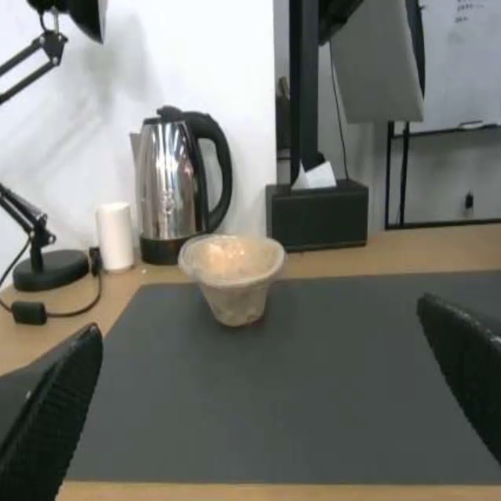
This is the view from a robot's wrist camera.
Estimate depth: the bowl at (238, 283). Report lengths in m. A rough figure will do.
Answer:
About 0.45 meters.
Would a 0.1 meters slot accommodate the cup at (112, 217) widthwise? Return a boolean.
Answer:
True
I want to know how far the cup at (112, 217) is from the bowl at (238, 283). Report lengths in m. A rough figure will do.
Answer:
About 0.38 meters.
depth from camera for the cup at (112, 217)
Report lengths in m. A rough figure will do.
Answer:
About 0.73 meters.
